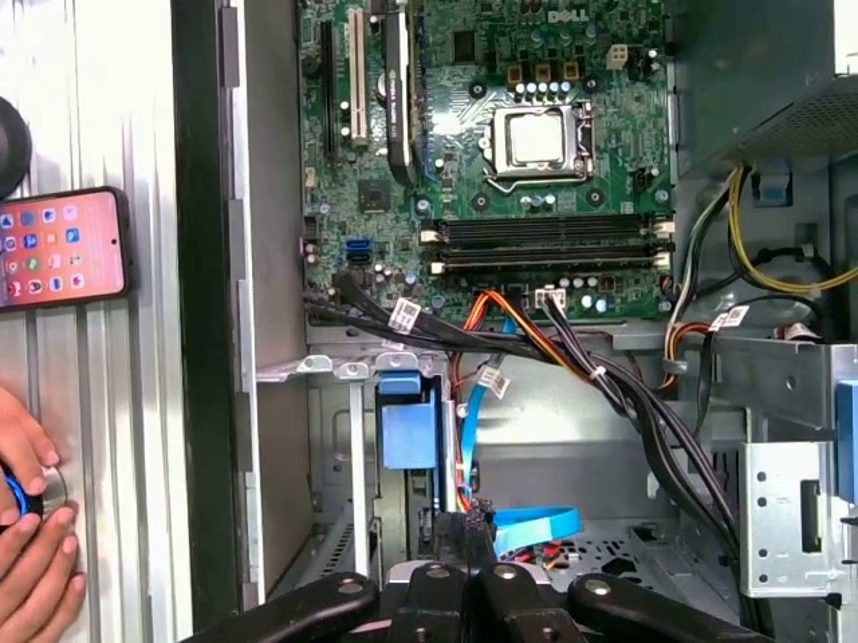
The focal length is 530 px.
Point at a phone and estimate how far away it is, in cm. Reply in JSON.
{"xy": [60, 247], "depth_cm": 37.5}
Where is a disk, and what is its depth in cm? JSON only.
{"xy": [409, 432], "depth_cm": 21.7}
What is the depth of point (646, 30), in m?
0.346
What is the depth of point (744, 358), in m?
0.264
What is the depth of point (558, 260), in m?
0.333
